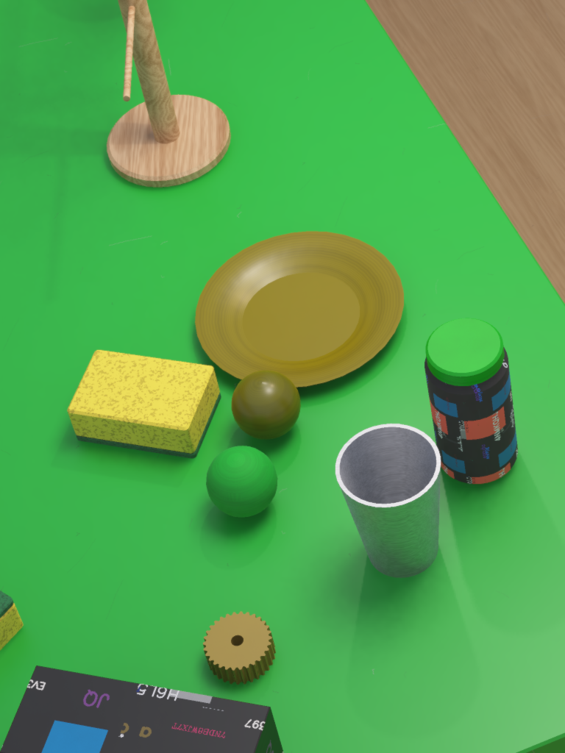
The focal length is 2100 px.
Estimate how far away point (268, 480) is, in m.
1.65
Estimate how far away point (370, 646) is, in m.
1.58
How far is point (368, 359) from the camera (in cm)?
174.9
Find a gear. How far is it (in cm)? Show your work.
Location: (239, 648)
Edge pixels: (229, 615), (249, 681)
Size in pixels = sqrt((249 - 229)**2 + (681 - 615)**2) = 69 px
Real size ~ 5.3 cm
Depth = focal length * real size / size in pixels = 2100 * 5.3 / 69 = 161.3 cm
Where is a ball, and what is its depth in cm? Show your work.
Location: (241, 481)
Edge pixels: (241, 445), (241, 517)
Size in pixels = 517 - 445 = 72 px
Real size ~ 5.6 cm
Depth = focal length * real size / size in pixels = 2100 * 5.6 / 72 = 163.3 cm
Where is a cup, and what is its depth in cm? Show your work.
Location: (391, 479)
Edge pixels: (388, 424), (388, 575)
Size in pixels = 575 - 424 = 151 px
Real size ~ 12.2 cm
Depth = focal length * real size / size in pixels = 2100 * 12.2 / 151 = 169.7 cm
